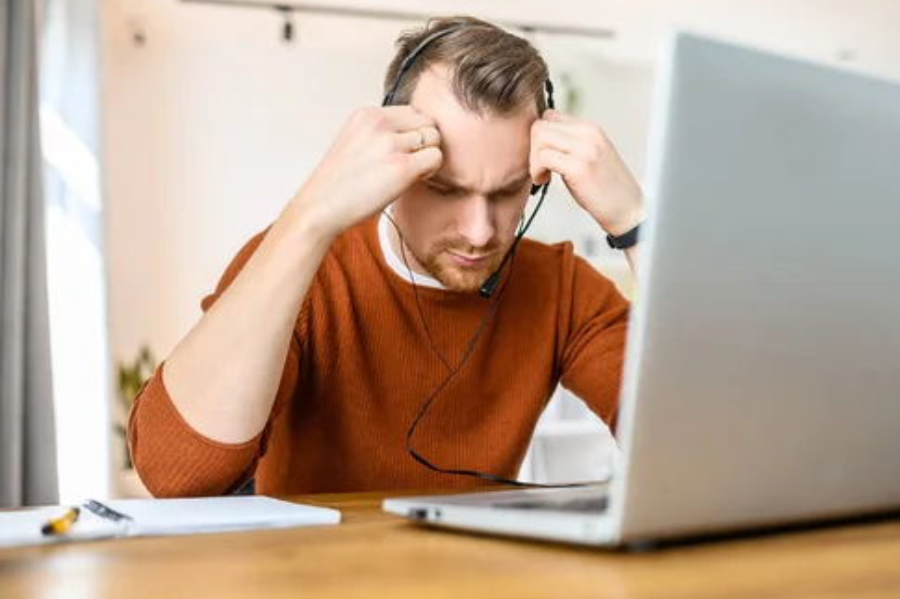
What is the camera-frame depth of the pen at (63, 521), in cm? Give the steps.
Opposite edges: (41, 533), (80, 510)
Physical size across the line of sight ≈ 3.2 cm
Apparent size = √((80 − 41)² + (533 − 510)²) = 45 px
Focal length ≈ 1130 px
Depth = focal length × physical size / apparent size = 1130 × 3.2 / 45 = 80.4 cm
